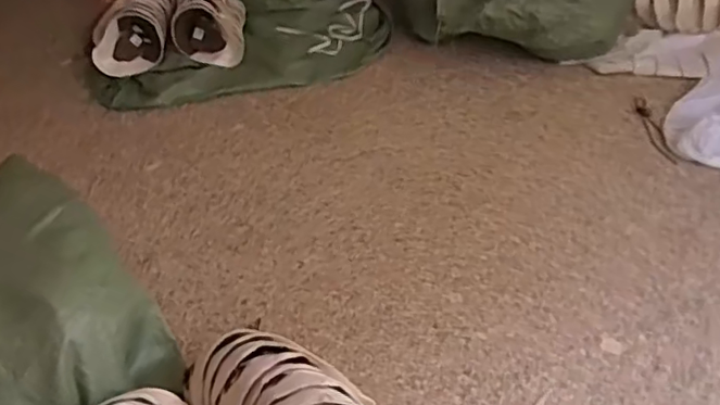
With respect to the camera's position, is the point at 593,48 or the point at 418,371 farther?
the point at 593,48

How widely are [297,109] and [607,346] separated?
2.928ft

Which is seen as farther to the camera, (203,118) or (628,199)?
(203,118)

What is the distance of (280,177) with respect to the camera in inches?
54.29

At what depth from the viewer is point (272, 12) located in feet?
6.11

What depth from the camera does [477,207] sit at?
4.134 ft

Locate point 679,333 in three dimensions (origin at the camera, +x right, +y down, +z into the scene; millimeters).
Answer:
(511, 214, 1043)

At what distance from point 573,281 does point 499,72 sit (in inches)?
27.74

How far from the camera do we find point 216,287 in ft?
3.70

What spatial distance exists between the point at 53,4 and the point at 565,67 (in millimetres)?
1515

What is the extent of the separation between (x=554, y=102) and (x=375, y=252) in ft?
2.12

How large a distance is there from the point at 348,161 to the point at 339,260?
11.38 inches

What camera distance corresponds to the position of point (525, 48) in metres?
1.64

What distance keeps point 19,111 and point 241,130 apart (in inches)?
22.53

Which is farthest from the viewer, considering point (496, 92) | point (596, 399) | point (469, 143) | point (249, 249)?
point (496, 92)

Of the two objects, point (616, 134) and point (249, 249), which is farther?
point (616, 134)

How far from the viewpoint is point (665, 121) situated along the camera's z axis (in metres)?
1.51

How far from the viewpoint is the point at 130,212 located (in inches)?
50.20

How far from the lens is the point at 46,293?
0.82 m

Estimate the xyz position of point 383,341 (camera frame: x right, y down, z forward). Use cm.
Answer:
(3.8, 22.9, 103.0)

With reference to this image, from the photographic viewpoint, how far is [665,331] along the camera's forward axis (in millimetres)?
1046

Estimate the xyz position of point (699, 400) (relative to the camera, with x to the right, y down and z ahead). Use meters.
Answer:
(0.499, 0.294, 0.949)

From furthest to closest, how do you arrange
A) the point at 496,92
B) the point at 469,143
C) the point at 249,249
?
the point at 496,92 > the point at 469,143 > the point at 249,249
